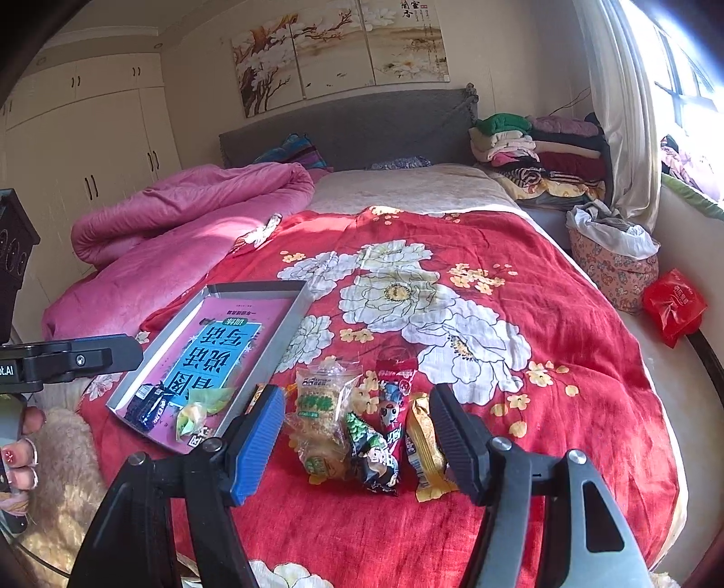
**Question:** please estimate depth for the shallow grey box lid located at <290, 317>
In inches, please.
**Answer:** Roughly 14.2 in.

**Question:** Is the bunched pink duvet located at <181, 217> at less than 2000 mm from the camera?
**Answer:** yes

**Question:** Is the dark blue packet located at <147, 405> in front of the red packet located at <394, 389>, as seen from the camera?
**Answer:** no

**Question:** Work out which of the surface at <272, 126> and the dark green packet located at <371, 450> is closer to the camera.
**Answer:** It looks like the dark green packet located at <371, 450> is nearer.

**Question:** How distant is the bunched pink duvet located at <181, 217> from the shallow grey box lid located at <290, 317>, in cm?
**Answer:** Somewhere around 69.2 cm.

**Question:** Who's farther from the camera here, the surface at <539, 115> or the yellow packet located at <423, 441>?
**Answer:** Looks like the surface at <539, 115>.

